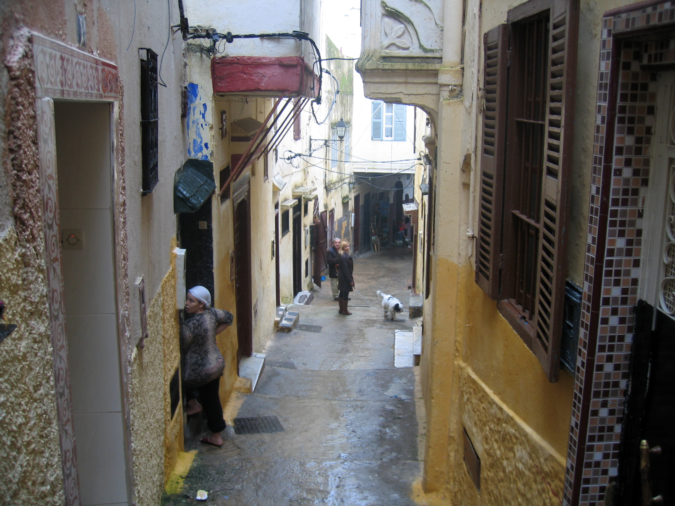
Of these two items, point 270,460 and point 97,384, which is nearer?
point 97,384

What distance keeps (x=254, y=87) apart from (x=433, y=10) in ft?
6.65

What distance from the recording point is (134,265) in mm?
4035

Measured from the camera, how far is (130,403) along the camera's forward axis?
3738mm

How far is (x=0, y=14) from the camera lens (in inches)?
76.9

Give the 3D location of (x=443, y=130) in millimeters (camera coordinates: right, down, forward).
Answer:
(898, -1039, 5488)

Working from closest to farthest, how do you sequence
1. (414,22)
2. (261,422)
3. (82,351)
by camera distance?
(82,351) → (414,22) → (261,422)

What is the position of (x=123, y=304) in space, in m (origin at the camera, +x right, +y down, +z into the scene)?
(-1.18, 0.28, 3.54)

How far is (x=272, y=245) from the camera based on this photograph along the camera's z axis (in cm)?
1270

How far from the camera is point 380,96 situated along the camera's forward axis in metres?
5.82

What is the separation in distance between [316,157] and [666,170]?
56.3 ft

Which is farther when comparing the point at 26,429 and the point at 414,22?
the point at 414,22

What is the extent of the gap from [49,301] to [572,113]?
2252 millimetres

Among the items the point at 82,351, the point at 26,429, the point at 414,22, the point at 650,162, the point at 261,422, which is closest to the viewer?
the point at 26,429

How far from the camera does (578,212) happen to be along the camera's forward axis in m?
2.97

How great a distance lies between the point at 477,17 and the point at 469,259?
1.84 meters

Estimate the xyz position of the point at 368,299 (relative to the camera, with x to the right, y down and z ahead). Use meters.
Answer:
(0.87, 1.34, 18.38)

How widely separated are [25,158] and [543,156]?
260cm

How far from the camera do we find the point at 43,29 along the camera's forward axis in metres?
2.35

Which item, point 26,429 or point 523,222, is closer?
point 26,429

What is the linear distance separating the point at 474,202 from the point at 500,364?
1373 millimetres

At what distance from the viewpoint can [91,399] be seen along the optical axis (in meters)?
3.44

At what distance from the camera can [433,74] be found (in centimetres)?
562
